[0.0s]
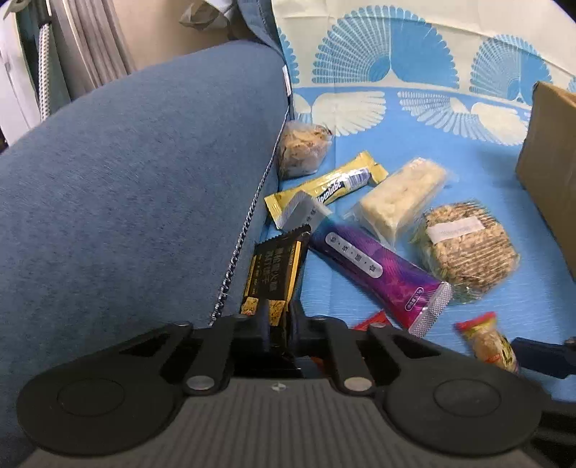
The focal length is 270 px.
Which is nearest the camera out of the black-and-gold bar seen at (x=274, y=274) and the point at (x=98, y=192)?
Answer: the point at (x=98, y=192)
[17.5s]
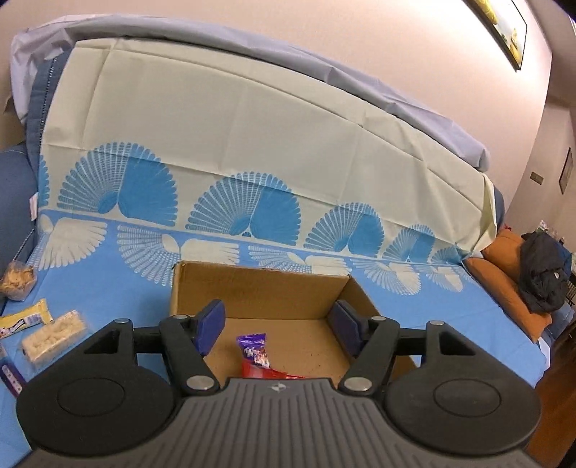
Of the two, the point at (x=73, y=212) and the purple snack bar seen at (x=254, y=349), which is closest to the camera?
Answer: the purple snack bar seen at (x=254, y=349)
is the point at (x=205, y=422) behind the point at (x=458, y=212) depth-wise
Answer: no
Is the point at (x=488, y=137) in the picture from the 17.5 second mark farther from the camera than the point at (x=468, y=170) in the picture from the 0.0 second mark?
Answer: yes
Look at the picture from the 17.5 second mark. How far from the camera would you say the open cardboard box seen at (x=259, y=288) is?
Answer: approximately 387 millimetres
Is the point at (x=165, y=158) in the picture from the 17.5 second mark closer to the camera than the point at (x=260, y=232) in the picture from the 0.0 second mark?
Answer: no
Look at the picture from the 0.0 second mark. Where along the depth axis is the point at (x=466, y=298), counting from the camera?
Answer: approximately 151 millimetres
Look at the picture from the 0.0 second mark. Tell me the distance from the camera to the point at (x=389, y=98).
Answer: approximately 401 millimetres
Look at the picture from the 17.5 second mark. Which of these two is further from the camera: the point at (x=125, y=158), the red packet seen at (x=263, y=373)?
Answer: the point at (x=125, y=158)
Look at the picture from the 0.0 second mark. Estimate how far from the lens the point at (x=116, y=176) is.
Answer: approximately 91 millimetres
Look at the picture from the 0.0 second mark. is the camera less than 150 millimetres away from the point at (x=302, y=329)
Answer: yes
